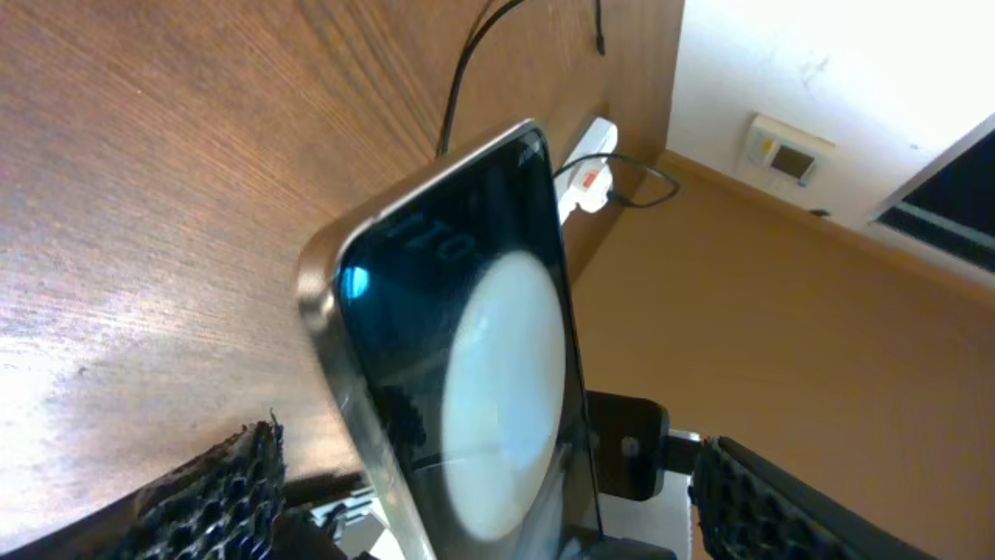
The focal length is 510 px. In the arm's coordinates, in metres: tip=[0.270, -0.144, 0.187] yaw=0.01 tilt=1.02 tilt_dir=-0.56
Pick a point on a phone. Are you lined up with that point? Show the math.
Phone: pixel (432, 288)
Going straight down, the gripper lands at: (493, 459)
Gap right in the picture ≈ 0.005 m (measured parallel to the ground, though from here the point appears left of the landing spot)
Gap up in the picture ≈ 0.037 m
Picture right, in the arm's axes = (cos(yaw), sin(yaw)) = (cos(0.01), sin(0.01)) = (1.000, 0.010)
Picture up, in the arm's axes = (-sin(yaw), cos(yaw)) = (-0.010, 1.000)
Move = gap right * picture right + gap up * picture up = 0.005 * (1.000, 0.010) + 0.037 * (-0.010, 1.000) = (0.005, 0.037) m
Target = tip + move = (0.270, -0.144) + (0.005, 0.037) = (0.275, -0.107) m
Distance to move = sqrt(0.005^2 + 0.037^2) = 0.037 m
Lined up (within 0.02 m)? 0.037 >= 0.02, so no
